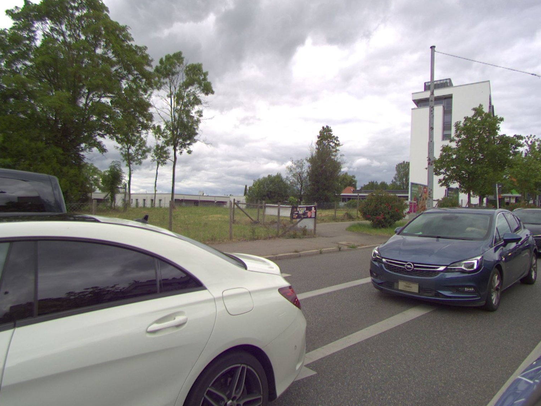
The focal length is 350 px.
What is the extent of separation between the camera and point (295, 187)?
60.7 meters

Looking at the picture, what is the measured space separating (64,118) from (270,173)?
37.2 meters

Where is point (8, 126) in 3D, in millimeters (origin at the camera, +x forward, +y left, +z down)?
(19776, 15432, -4318)

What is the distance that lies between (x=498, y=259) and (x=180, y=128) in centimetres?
3028

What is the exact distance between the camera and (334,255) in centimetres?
1018

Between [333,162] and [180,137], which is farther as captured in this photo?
[333,162]

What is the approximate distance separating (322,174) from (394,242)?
54.0 metres

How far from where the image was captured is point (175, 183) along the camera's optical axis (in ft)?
108

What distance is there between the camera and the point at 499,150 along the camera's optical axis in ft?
85.7

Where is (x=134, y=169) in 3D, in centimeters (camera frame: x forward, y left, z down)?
(3867, 1525, -364)

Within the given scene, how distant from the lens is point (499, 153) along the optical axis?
86.3 feet

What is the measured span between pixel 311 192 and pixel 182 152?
32573 millimetres

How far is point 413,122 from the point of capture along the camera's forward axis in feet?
251

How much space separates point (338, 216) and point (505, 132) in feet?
42.3

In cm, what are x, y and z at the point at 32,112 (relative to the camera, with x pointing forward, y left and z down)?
(2051, 1443, -529)

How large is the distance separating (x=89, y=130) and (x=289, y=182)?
41.3 metres

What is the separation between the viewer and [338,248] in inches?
457

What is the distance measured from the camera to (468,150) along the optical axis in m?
26.6

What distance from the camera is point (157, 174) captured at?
131 ft

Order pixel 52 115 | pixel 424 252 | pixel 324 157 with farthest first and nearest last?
pixel 324 157
pixel 52 115
pixel 424 252

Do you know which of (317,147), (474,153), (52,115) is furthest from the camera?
(317,147)

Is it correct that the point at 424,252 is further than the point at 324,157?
No

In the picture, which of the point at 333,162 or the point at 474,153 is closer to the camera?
the point at 474,153
